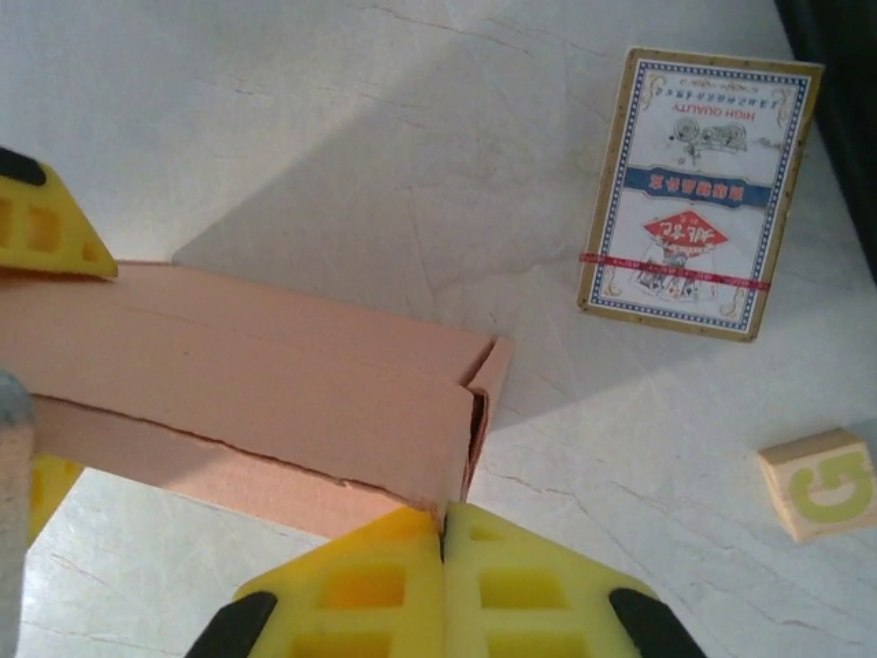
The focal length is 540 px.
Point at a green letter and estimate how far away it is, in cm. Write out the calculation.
Pixel: (818, 483)
Opposite edges: (810, 437), (832, 533)
Size in the image = √((832 - 810)² + (533 - 437)²) = 98 px
Physical size ≈ 3.2 cm
Depth = focal length × physical size / size in the image = 540 × 3.2 / 98 = 17.6 cm
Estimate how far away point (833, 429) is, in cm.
19.0
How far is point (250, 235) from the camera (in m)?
0.225
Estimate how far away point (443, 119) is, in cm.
20.5
